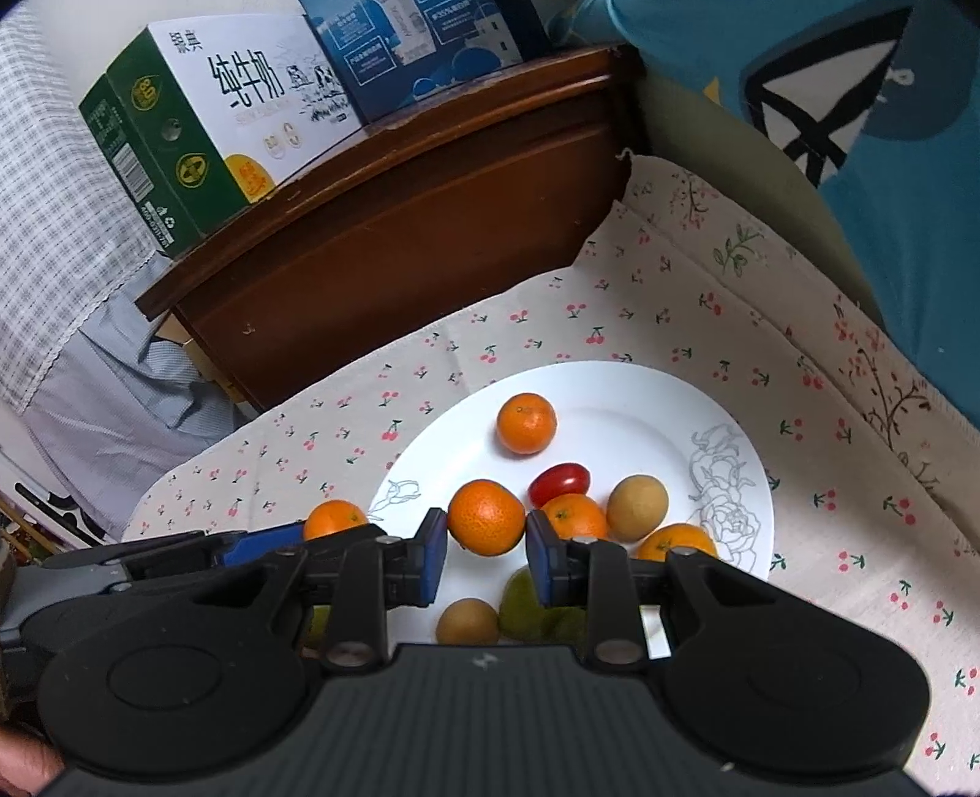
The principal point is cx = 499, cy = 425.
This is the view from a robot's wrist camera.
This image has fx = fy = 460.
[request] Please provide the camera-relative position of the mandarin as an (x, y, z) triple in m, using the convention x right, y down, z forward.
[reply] (0.021, 0.005, 0.234)
